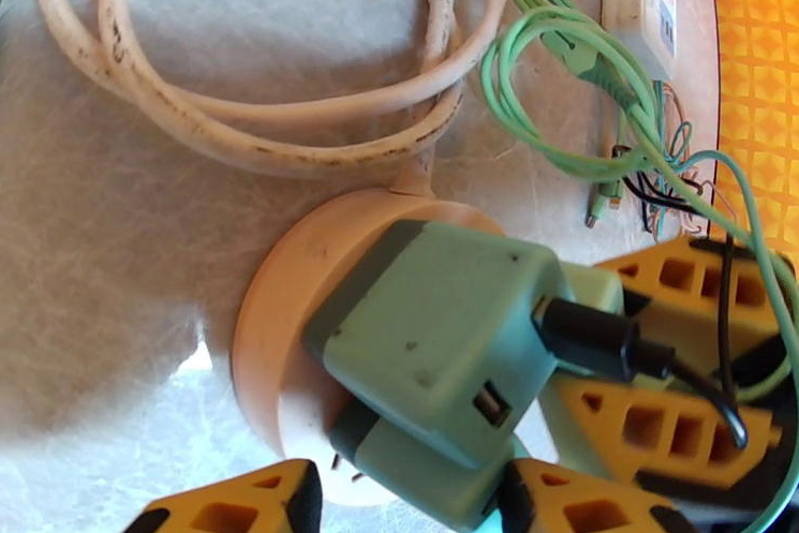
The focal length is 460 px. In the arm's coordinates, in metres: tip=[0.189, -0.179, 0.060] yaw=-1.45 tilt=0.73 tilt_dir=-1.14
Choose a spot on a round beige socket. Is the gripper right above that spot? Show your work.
Round beige socket: pixel (289, 399)
Spot straight below the gripper: (413, 468)
Error right in the picture ≈ -0.014 m
Error up in the picture ≈ 0.010 m
Picture right, in the arm's axes = (cos(yaw), sin(yaw)) = (cos(-1.45), sin(-1.45)) = (0.121, -0.993)
Picture up, in the arm's axes = (-sin(yaw), cos(yaw)) = (0.993, 0.121)
Move = error right × picture right + error up × picture up = -0.014 × (0.121, -0.993) + 0.010 × (0.993, 0.121) = (0.008, 0.015) m
Goal = tip + move = (0.189, -0.179) + (0.008, 0.015) = (0.197, -0.164) m
Distance to move = √(0.008² + 0.015²) = 0.017 m
Lined up (within 0.02 m)? 0.017 < 0.02, so yes
